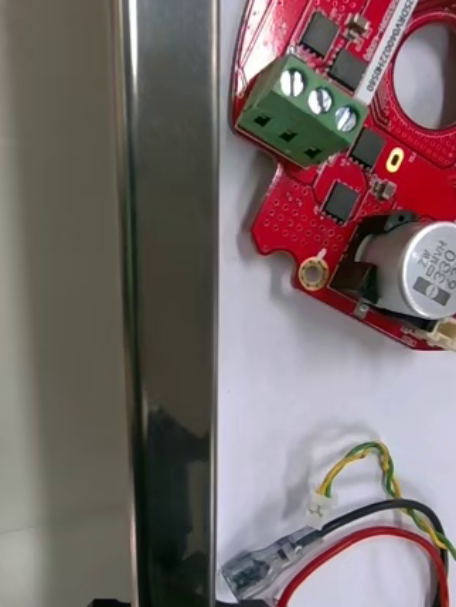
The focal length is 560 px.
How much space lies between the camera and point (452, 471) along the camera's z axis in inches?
6.59

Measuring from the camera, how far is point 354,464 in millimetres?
150

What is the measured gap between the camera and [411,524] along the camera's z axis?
0.527 feet

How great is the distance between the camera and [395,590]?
0.17 m

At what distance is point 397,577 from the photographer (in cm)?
16.5

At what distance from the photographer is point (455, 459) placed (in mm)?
166

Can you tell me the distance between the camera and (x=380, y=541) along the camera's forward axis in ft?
0.52
